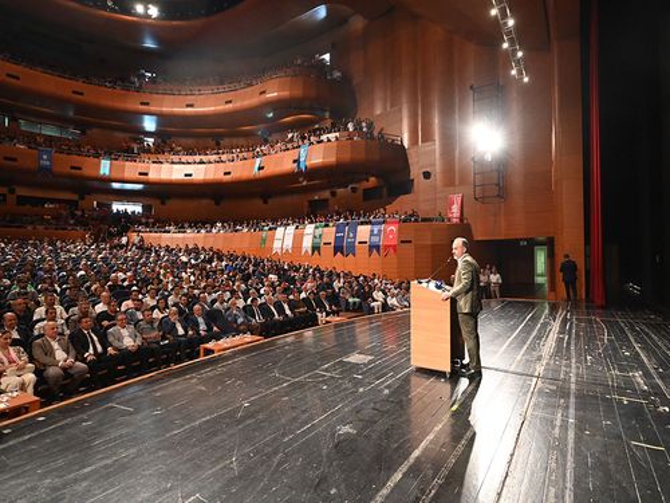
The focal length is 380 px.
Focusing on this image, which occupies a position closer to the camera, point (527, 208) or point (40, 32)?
point (527, 208)

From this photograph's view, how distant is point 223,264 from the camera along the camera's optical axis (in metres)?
11.8

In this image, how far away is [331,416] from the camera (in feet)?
8.89

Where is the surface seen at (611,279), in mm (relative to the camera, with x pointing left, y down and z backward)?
(-9136, 932, -11711)

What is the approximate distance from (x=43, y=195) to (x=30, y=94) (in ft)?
15.0

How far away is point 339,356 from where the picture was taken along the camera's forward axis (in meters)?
4.38

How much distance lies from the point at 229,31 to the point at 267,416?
2157cm

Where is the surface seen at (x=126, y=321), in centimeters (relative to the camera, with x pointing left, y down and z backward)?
(259, 87, -494)

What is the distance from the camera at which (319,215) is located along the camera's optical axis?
18713 millimetres

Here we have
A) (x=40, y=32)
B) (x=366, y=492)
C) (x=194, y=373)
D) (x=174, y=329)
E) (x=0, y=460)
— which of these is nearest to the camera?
(x=366, y=492)

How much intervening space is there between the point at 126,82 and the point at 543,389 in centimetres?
2519

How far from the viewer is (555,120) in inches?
419

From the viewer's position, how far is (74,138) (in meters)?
21.1

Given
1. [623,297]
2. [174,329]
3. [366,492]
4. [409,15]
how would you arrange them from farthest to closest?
[409,15] > [623,297] > [174,329] > [366,492]

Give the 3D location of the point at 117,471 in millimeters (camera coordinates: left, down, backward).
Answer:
(1181, 1203, -2161)

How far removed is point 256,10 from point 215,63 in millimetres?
6680

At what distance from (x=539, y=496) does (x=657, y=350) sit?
3.60 m

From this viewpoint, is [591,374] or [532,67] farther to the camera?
[532,67]

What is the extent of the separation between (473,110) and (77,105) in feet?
61.9

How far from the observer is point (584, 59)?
34.0ft

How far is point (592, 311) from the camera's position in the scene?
721cm

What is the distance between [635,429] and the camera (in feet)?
7.41

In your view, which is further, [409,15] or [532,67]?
[409,15]
